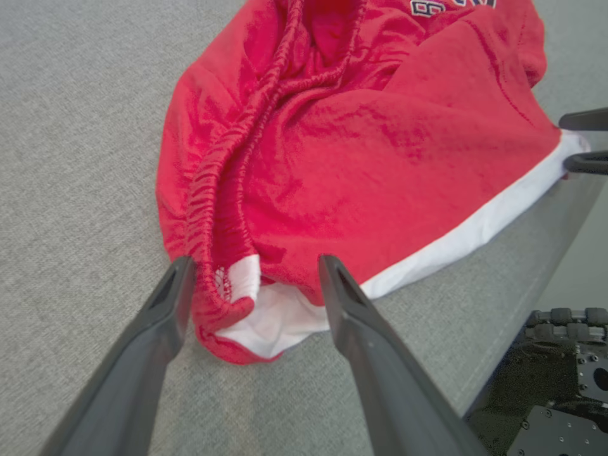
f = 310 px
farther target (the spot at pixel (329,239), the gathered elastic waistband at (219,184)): the spot at pixel (329,239)
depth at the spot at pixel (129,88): 16.5 cm
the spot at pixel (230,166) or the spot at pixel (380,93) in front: the spot at pixel (230,166)
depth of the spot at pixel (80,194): 13.7 cm
